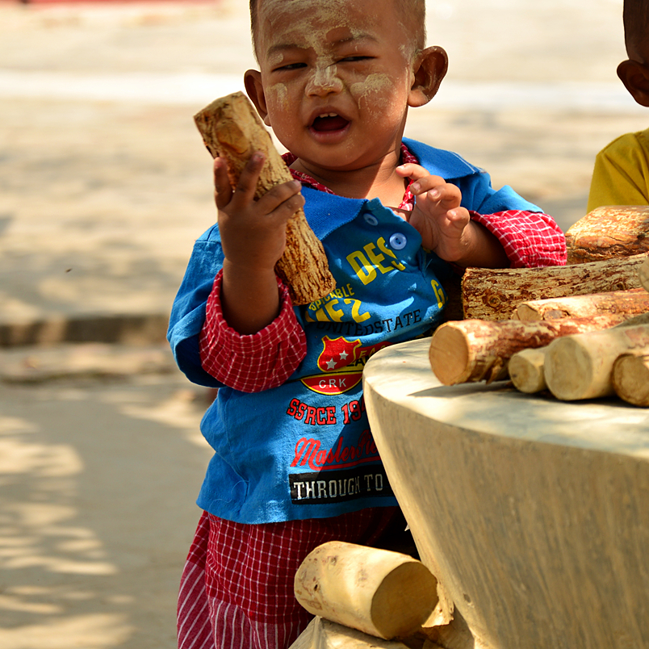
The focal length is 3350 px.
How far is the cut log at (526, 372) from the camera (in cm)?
227.2
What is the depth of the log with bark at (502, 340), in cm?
228.8
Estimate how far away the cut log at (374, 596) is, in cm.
237.0
